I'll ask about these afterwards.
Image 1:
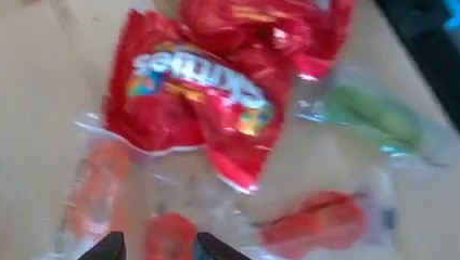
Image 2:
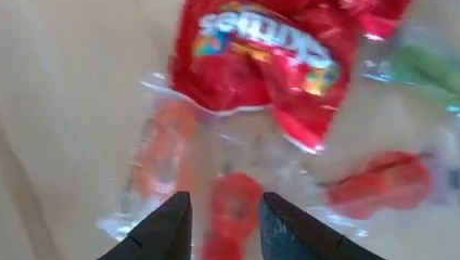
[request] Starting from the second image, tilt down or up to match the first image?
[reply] up
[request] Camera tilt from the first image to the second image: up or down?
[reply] down
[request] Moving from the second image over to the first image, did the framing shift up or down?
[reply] up
